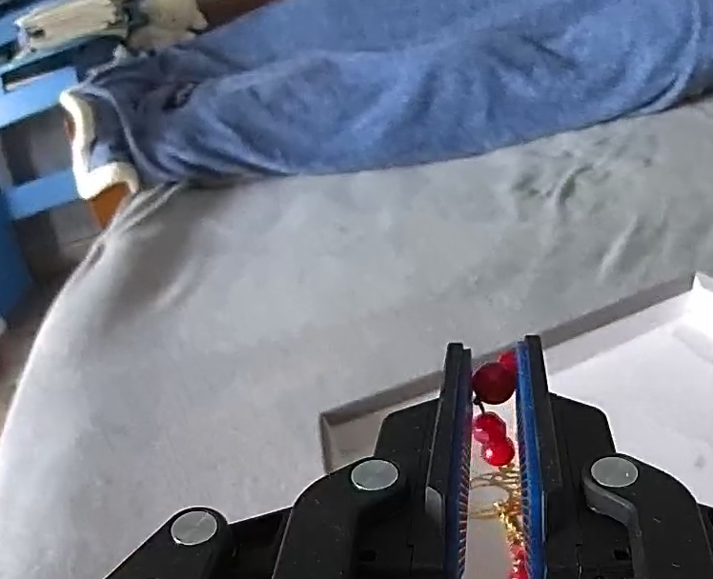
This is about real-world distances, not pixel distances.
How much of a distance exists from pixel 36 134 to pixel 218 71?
0.96 meters

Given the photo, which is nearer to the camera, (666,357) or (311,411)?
(666,357)

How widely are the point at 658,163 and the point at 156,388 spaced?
642 millimetres

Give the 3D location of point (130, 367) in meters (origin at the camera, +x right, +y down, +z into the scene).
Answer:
(-0.218, 0.077, 0.528)

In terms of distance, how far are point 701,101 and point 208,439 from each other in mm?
950

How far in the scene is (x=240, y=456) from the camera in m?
0.40

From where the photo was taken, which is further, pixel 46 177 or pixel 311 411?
pixel 46 177

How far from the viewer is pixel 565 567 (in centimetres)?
6.5

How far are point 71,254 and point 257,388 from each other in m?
1.63

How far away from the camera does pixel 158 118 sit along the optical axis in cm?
97.7

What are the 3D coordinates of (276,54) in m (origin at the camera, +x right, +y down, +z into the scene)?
(-0.183, -0.480, 1.157)

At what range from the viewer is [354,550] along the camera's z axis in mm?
68

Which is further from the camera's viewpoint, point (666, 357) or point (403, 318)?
point (403, 318)

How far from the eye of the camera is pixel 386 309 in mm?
534

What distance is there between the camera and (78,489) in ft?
1.27

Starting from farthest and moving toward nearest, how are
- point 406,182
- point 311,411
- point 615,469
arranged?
point 406,182 > point 311,411 > point 615,469

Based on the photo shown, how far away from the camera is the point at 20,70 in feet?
3.92

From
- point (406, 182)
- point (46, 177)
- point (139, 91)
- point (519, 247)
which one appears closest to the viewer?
point (519, 247)

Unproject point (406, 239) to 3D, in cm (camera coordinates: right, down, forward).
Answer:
(5.5, -5.5, 64.8)

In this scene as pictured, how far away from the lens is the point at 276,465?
38.7cm

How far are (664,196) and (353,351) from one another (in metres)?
0.39

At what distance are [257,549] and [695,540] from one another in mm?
57

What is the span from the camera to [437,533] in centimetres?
7.3
